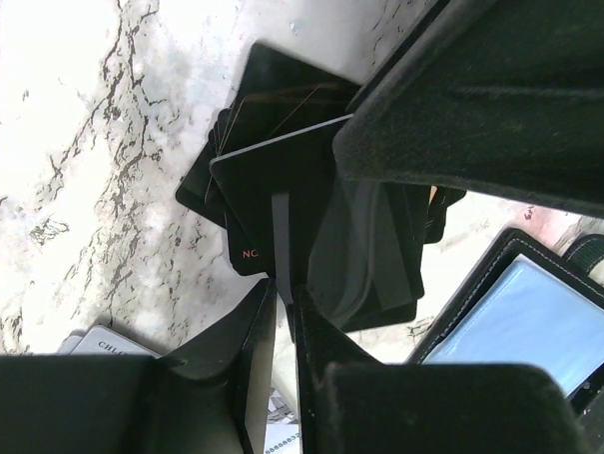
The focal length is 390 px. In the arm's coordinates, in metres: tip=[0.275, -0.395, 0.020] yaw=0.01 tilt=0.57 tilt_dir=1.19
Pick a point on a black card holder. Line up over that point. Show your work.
Black card holder: pixel (591, 400)
Where the gripper would land: (281, 293)
Gap right in the picture ~ 0.199 m
Gap up in the picture ~ -0.108 m
Picture right, in the arm's axes = (cos(yaw), sin(yaw)) = (cos(0.01), sin(0.01)) = (1.000, 0.010)
Picture up, in the arm's axes = (-sin(yaw), cos(yaw)) = (-0.010, 1.000)
Move = gap right * picture right + gap up * picture up = 0.199 * (1.000, 0.010) + (-0.108) * (-0.010, 1.000) = (0.200, -0.106) m
Goal = tip + move = (0.275, -0.395) + (0.200, -0.106) = (0.475, -0.501) m
Length of the move = sqrt(0.200**2 + (-0.106)**2) = 0.226 m
Lined up before the move (within 0.02 m)? 0.226 >= 0.02, so no
